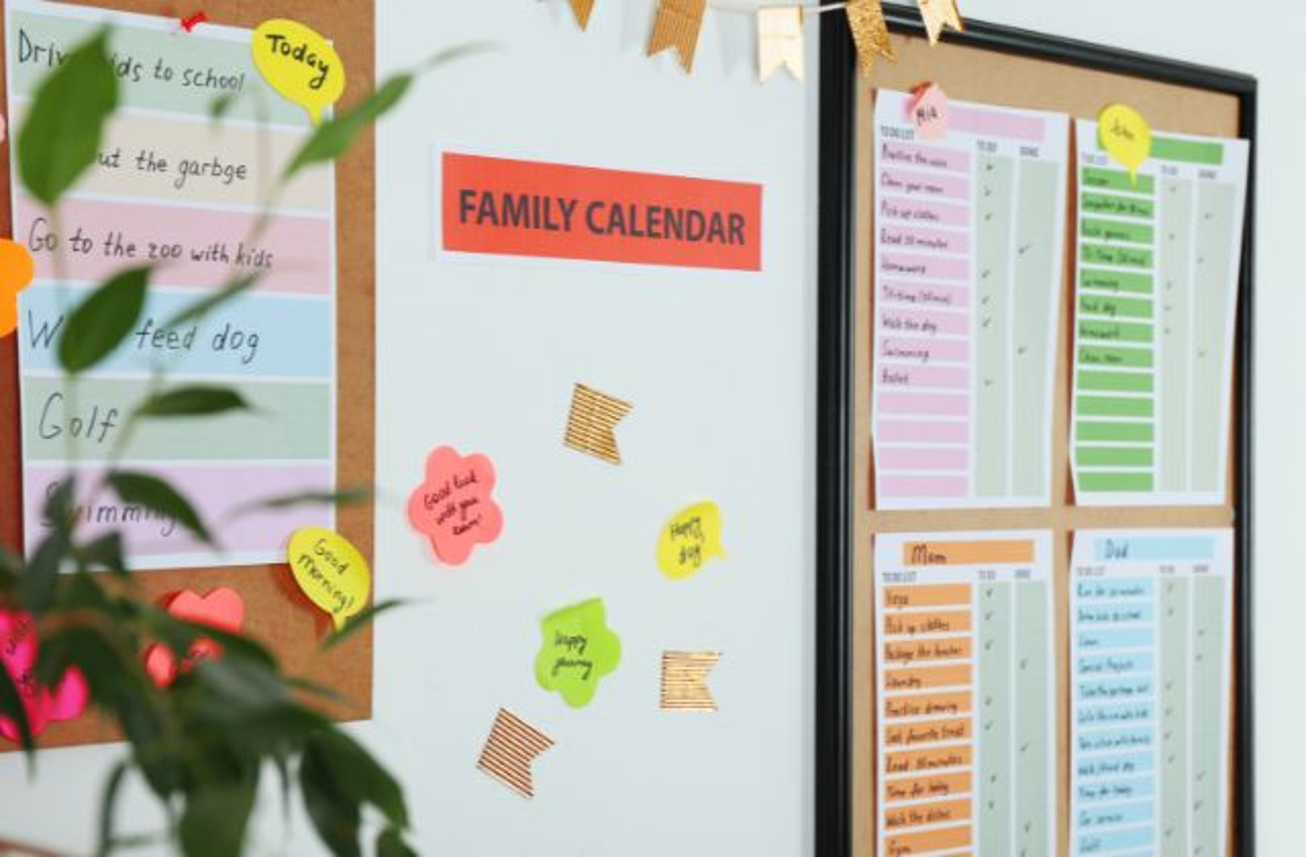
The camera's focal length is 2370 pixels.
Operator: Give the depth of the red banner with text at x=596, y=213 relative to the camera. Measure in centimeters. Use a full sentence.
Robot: The depth of the red banner with text at x=596, y=213 is 151.2 cm.
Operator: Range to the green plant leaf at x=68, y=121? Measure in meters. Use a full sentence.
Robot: From where the picture was taken, the green plant leaf at x=68, y=121 is about 0.984 m away.
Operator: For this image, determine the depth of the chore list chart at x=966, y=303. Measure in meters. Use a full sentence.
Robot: The chore list chart at x=966, y=303 appears at a camera distance of 1.659 m.
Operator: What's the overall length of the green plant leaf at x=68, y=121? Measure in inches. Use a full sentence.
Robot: In real life, the green plant leaf at x=68, y=121 is about 2.9 in long.
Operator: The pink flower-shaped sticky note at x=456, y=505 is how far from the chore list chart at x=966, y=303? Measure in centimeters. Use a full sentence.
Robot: From the chore list chart at x=966, y=303 to the pink flower-shaped sticky note at x=456, y=505 it is 41.4 cm.
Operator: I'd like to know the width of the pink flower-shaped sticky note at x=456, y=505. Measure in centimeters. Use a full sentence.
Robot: The width of the pink flower-shaped sticky note at x=456, y=505 is 7.2 cm.
